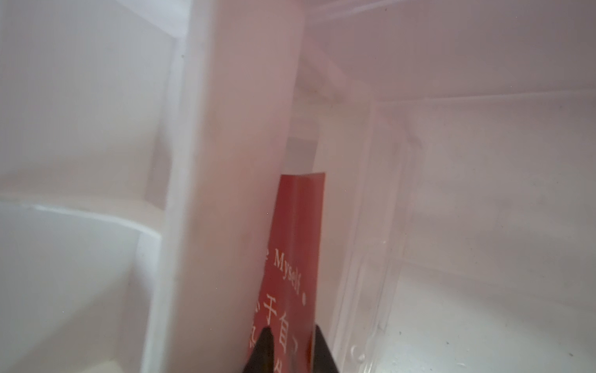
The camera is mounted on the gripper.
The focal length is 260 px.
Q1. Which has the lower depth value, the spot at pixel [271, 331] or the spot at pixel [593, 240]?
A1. spot at pixel [271, 331]

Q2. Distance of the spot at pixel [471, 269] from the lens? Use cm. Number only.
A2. 21.2

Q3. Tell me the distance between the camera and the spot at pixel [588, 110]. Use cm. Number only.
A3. 18.5

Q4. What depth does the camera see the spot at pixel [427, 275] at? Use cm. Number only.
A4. 22.8

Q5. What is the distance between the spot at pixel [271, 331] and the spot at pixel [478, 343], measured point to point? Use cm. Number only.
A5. 19.8

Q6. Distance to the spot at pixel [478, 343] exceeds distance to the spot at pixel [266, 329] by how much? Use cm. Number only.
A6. 11.6

